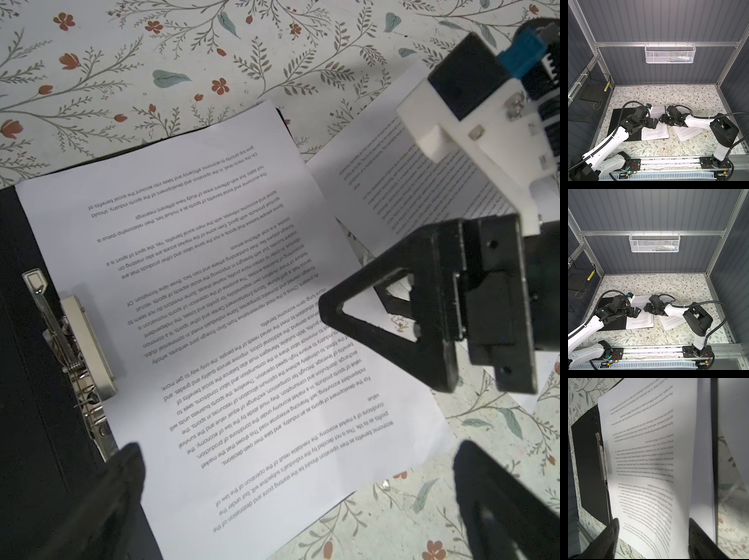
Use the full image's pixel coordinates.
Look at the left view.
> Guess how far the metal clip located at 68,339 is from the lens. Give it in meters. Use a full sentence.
The estimated depth of the metal clip located at 68,339 from the camera is 0.22 metres.
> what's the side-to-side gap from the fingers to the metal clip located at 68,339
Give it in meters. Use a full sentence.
Measured left/right from the fingertips, the metal clip located at 68,339 sits 0.16 metres to the left.
